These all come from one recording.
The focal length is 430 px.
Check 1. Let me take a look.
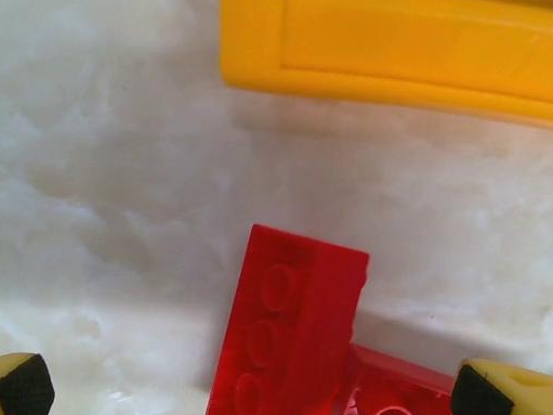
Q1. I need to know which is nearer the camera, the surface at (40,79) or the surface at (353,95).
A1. surface at (353,95)

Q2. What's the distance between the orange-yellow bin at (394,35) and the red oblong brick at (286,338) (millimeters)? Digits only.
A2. 79

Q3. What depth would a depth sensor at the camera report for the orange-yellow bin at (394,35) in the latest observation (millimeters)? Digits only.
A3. 104

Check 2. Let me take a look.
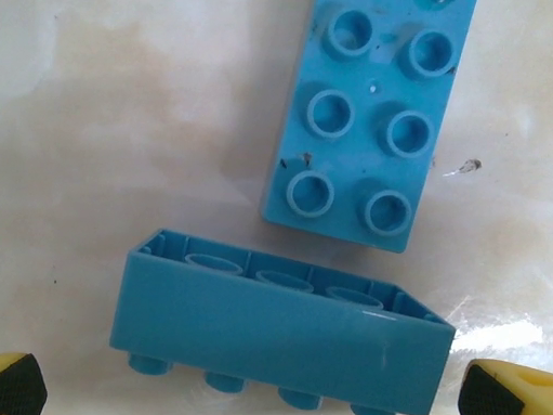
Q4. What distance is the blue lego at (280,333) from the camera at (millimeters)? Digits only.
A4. 78

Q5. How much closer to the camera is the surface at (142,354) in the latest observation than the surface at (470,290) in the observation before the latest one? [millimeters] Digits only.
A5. 68

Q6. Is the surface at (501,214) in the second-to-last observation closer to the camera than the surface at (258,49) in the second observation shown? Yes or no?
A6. No.

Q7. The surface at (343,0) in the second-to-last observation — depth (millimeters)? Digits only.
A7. 99

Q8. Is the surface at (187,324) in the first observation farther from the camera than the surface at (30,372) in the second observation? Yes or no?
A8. Yes.

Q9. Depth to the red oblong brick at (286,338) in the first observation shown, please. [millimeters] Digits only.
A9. 110

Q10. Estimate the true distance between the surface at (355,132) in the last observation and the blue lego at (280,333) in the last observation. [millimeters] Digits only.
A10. 43

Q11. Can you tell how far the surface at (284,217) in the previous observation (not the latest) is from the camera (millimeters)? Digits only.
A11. 142

